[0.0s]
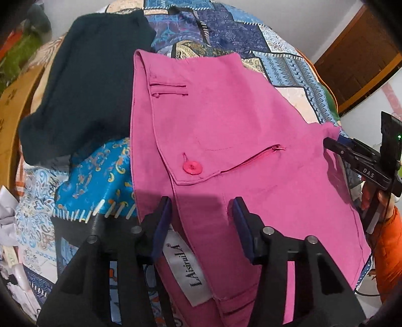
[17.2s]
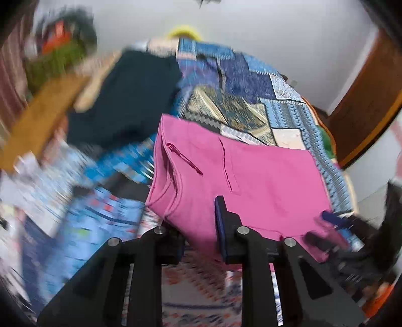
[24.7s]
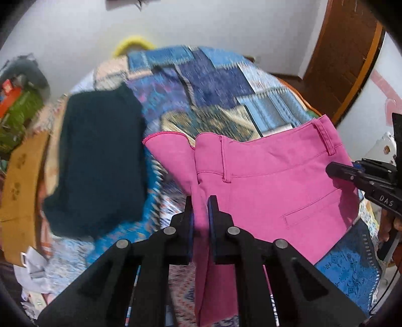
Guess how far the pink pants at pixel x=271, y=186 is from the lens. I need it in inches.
5.6 inches
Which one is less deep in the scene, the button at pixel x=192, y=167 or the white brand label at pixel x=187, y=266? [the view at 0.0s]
the white brand label
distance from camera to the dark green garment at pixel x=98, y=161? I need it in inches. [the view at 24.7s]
8.4 inches
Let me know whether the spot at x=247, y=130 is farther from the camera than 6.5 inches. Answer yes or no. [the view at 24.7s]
yes
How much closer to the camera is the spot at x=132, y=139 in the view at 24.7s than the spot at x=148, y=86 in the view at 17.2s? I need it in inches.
2.7 inches
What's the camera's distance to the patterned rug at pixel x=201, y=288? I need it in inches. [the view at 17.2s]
3.7 inches
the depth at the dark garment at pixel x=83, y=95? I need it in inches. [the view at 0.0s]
5.4 inches
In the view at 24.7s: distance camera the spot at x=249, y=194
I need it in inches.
5.3 inches
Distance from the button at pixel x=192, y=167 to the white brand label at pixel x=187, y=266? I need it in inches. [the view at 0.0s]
3.1 inches
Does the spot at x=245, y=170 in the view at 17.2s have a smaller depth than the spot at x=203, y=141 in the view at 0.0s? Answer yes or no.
no
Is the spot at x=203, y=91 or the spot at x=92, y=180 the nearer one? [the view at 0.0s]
the spot at x=92, y=180
